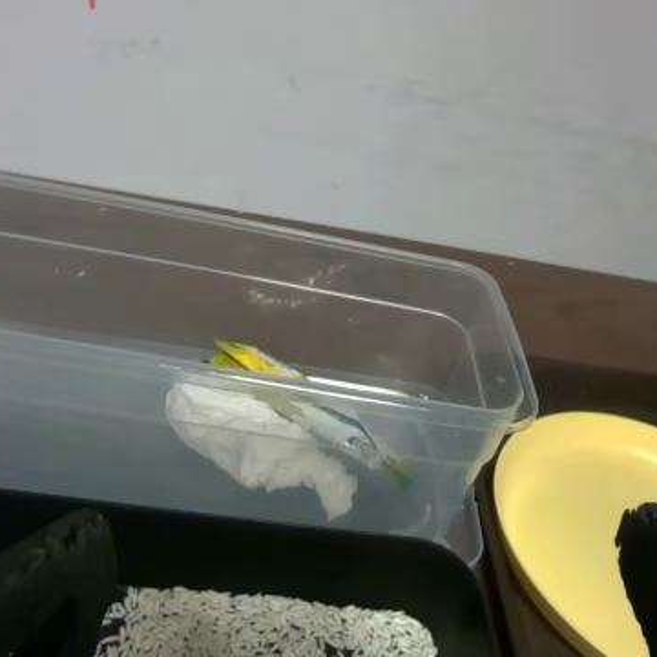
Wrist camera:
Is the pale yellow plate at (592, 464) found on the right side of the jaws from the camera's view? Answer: Yes
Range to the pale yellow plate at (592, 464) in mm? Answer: 368 mm
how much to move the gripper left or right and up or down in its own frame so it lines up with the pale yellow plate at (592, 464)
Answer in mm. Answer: 142 mm to the right; 165 mm down
